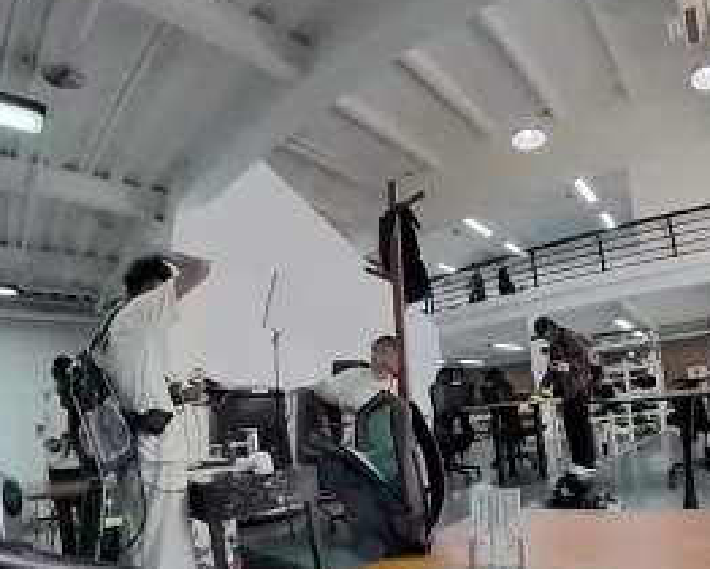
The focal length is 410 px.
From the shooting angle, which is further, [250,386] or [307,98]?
[250,386]

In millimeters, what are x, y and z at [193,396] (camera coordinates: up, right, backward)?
(-411, -643, -1601)

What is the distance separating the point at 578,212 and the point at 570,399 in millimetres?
3600

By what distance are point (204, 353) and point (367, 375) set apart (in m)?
1.26

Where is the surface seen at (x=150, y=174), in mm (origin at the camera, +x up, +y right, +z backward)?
(861, -1590, -3262)

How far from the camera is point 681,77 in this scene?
4.13 m

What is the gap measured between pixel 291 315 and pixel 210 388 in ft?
4.72

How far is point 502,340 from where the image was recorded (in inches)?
239.97

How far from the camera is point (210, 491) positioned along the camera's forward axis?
55.84 inches

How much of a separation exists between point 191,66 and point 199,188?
0.91 metres

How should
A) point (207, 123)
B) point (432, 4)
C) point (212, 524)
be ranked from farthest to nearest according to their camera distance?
point (207, 123), point (432, 4), point (212, 524)

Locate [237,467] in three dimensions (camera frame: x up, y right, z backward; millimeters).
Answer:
(-721, -518, -1628)

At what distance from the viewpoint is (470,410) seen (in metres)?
3.54

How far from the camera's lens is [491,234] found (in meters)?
6.43

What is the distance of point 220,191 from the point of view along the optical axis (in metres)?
3.05

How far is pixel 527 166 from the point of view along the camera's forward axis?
5.91 metres

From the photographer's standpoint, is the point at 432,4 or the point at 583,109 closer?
the point at 432,4

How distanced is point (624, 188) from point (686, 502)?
200.47 inches

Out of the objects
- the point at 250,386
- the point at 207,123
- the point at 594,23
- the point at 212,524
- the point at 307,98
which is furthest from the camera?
the point at 594,23

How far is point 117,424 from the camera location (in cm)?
140.7

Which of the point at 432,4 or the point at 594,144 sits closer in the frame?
the point at 432,4

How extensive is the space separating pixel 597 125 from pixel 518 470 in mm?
4936

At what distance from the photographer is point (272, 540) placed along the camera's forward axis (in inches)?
88.77
